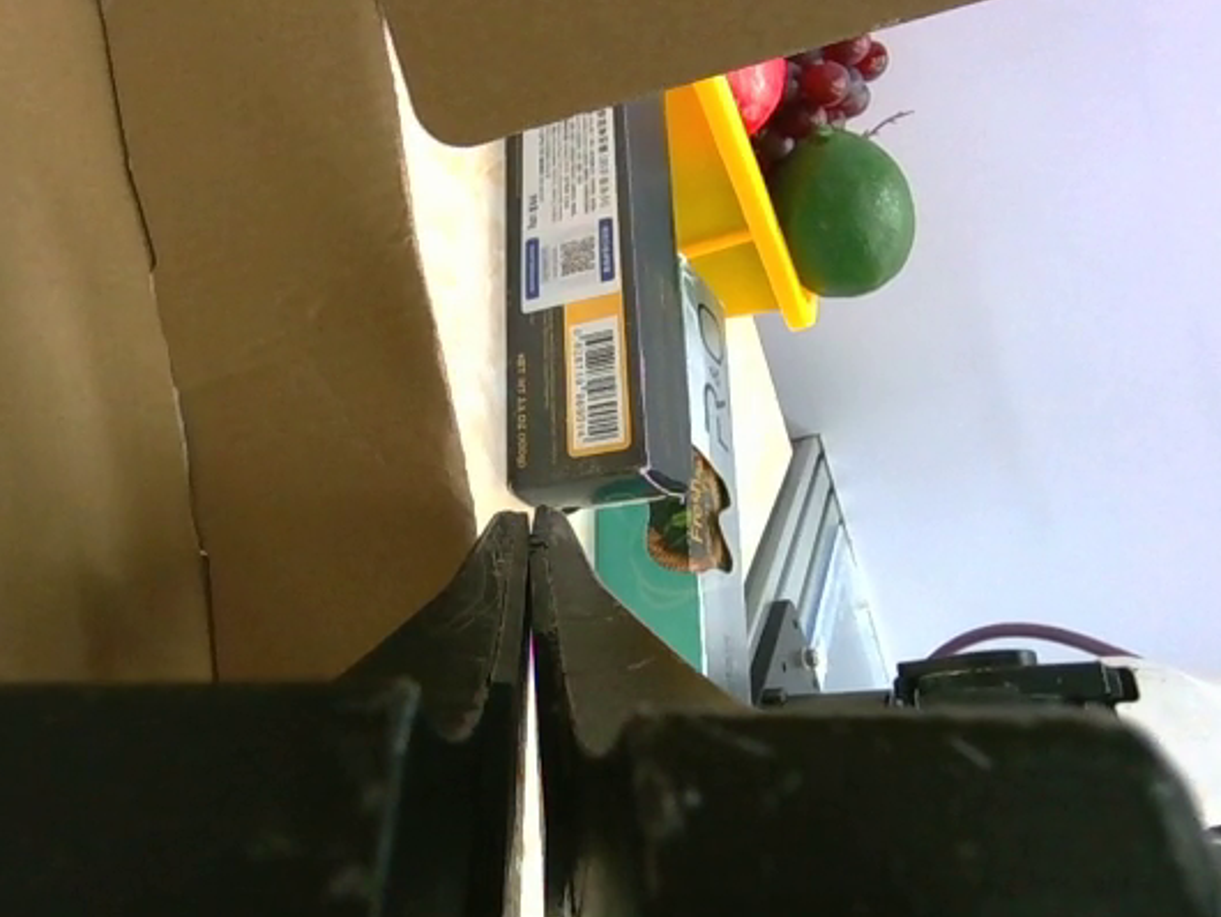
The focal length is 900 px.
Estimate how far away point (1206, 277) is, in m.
0.559
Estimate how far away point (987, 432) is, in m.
0.649
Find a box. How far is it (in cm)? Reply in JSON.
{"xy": [595, 346], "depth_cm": 29.2}
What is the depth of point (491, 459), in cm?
28.7
